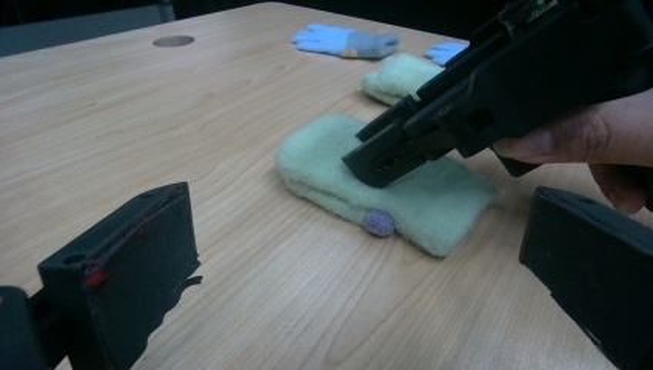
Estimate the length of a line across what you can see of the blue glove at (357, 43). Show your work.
Real size: about 12.6 cm
Edge pixels: (293, 35), (394, 49)
Size in pixels = sqrt((394 - 293)^2 + (49 - 35)^2) = 102 px
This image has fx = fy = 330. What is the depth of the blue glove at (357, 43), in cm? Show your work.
Distance from the camera = focal length * real size / size in pixels = 330 * 12.6 / 102 = 40.8 cm
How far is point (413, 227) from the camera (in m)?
0.158
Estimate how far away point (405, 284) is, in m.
0.148
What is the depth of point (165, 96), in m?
0.291
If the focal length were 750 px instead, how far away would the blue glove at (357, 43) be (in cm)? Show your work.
Distance from the camera = focal length * real size / size in pixels = 750 * 12.6 / 102 = 92.6 cm
